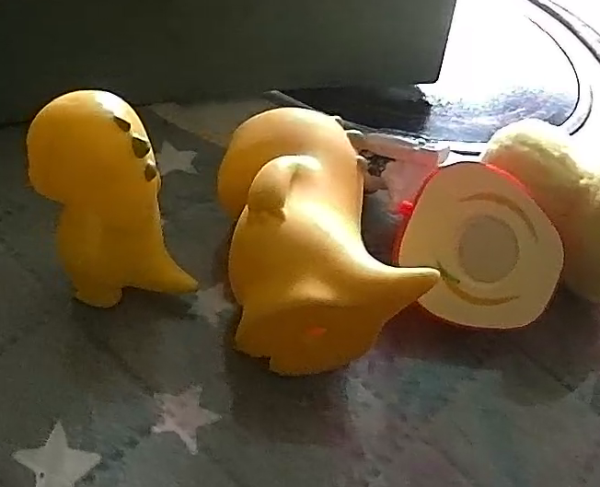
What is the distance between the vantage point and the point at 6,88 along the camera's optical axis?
0.264m

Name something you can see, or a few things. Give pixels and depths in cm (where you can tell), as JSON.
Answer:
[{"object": "grey open box", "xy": [136, 48], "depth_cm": 27.2}, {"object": "dark round glass turntable", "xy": [541, 94]}, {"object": "small upright yellow dinosaur", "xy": [104, 209], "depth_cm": 19.1}]

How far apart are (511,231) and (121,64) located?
169 millimetres

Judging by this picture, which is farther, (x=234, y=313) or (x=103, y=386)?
(x=234, y=313)

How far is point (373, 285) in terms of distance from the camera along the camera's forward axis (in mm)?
180

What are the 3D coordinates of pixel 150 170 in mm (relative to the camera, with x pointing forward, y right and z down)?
(191, -42, -21)

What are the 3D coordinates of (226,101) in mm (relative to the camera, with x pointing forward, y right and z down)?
(308, -32, -65)

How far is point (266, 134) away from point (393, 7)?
11.7 centimetres

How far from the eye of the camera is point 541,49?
1.320 feet

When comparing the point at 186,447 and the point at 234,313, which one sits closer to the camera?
the point at 186,447

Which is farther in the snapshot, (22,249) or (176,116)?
(176,116)

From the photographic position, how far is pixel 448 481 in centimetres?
18.9

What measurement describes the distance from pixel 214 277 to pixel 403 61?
0.157 meters

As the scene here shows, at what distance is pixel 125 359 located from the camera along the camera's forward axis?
0.669ft

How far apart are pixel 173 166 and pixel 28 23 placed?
0.082 m

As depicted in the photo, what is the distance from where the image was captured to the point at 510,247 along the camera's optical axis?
218 millimetres

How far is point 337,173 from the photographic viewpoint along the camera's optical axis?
21.3 centimetres

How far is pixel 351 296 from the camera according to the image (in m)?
0.180
